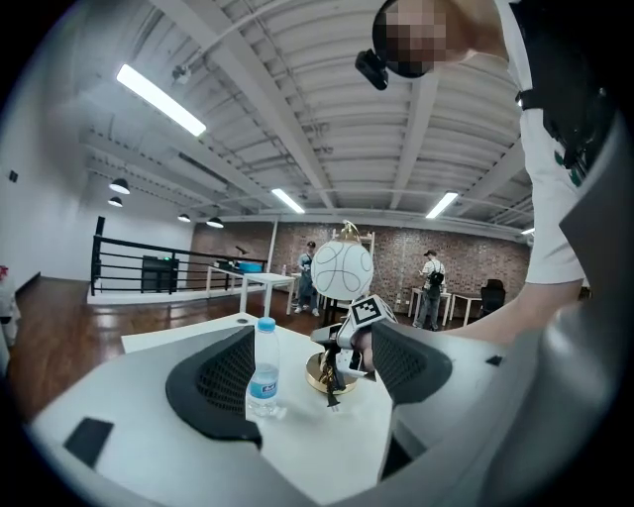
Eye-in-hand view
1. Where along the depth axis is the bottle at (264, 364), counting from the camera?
0.23 m
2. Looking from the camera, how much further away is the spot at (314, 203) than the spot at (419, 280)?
1.04 m
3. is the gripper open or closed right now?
Open
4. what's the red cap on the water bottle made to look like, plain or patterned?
The cap is blue, not red
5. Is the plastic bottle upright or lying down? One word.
Upright
